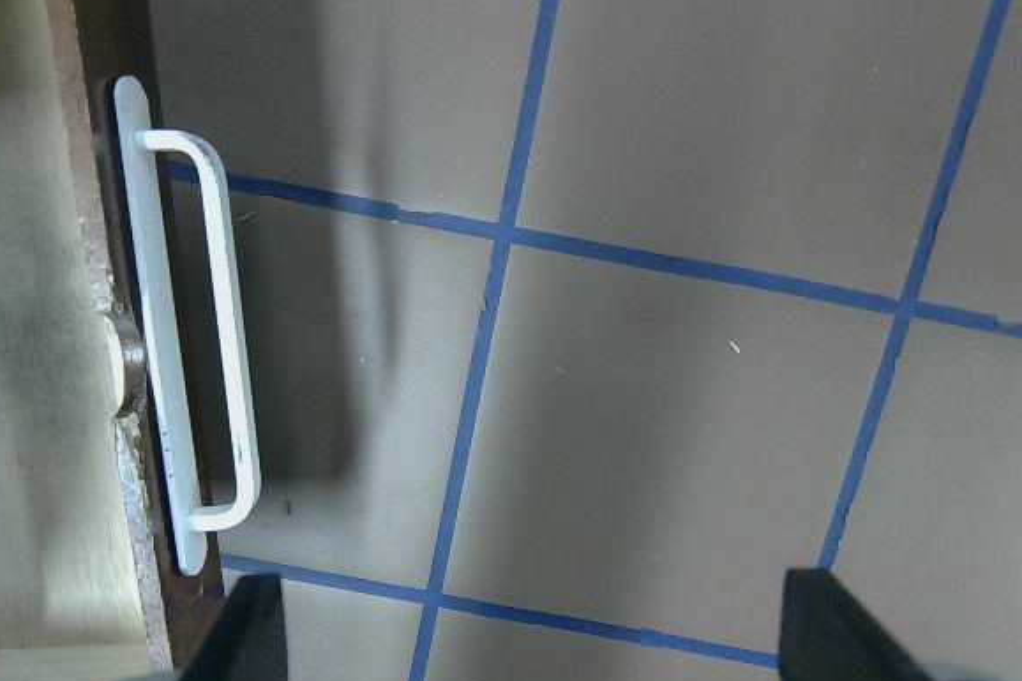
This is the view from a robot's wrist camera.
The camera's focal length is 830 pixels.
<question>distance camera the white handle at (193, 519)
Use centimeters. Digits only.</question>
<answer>34.8</answer>
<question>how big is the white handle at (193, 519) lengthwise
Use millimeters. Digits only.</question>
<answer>163</answer>
